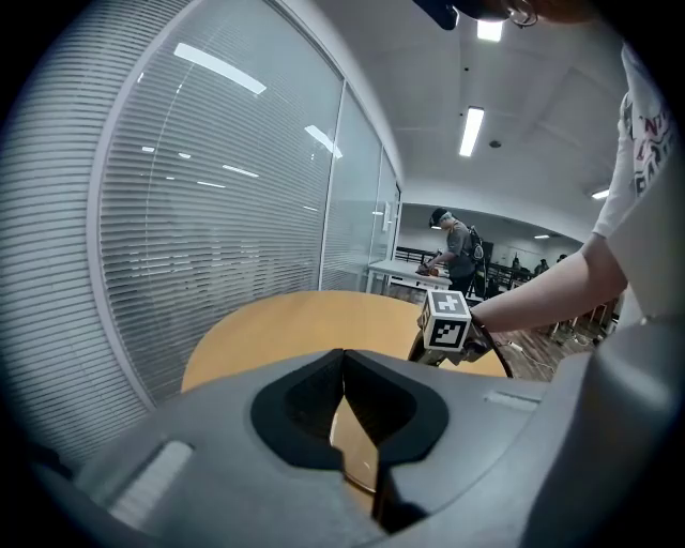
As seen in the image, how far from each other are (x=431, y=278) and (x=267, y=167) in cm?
190.9

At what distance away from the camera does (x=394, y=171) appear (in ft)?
8.845

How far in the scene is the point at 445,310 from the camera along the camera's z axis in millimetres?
226

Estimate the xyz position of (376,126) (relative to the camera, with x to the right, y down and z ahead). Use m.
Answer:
(0.425, -1.786, 1.585)

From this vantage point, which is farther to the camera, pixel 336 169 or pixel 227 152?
pixel 336 169

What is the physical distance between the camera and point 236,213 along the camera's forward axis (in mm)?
573

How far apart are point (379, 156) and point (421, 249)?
3299 mm

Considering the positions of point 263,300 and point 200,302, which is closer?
point 200,302

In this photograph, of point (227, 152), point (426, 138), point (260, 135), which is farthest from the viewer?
point (426, 138)

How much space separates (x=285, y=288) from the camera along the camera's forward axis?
0.910 meters

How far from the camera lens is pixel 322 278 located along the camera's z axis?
4.039 feet

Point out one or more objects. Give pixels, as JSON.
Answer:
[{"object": "glass wall", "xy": [247, 213]}]

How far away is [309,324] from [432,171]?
4478mm

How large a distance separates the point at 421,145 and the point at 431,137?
0.397 metres

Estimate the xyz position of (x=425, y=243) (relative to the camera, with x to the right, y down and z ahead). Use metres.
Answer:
(2.444, -0.799, 4.387)

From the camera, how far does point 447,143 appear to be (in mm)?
2758

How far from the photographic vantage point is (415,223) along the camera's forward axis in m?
4.364

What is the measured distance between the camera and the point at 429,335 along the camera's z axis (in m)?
0.233
